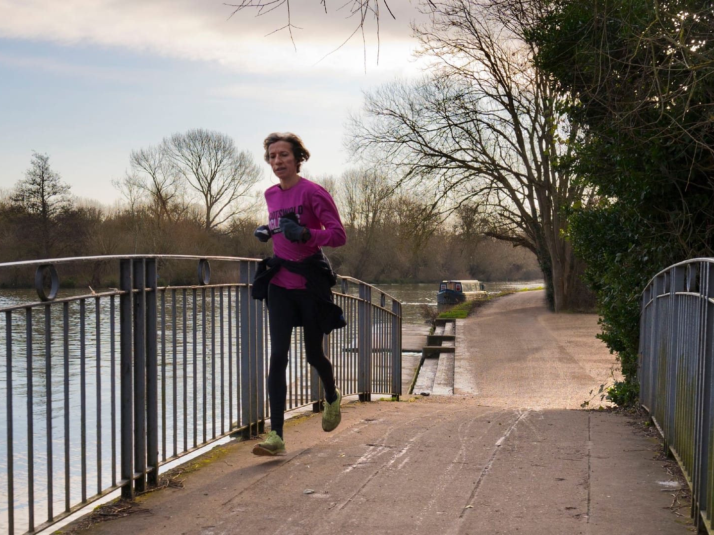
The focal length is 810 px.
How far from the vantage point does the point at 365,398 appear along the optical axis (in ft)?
29.1

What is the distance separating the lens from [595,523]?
3.33 m

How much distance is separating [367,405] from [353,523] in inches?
174

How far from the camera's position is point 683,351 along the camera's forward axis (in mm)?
3948

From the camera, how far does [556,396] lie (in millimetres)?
14342

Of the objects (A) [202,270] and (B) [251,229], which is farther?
(B) [251,229]

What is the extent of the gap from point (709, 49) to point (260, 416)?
4137 millimetres

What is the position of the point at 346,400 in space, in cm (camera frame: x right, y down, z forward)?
(-12, 142, 866)

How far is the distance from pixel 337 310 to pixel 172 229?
148 feet

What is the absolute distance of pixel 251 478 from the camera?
4.06m

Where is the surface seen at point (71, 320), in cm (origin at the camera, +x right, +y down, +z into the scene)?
(-121, 22, 339)

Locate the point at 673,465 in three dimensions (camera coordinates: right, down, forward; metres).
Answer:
(1.70, 1.07, 4.40)

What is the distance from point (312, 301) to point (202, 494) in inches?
49.7

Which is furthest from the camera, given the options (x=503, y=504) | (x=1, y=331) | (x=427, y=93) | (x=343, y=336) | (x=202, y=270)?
(x=427, y=93)

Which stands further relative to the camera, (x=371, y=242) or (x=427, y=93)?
(x=371, y=242)

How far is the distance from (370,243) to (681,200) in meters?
58.7

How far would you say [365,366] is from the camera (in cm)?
876

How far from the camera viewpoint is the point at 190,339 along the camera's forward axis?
13733 millimetres

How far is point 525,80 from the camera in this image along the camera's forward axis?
28.6 metres

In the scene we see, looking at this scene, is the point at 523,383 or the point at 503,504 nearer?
the point at 503,504

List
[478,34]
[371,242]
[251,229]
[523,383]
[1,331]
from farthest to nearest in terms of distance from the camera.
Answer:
[371,242]
[251,229]
[478,34]
[523,383]
[1,331]

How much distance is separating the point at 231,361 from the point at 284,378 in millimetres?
454

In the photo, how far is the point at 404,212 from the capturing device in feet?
108
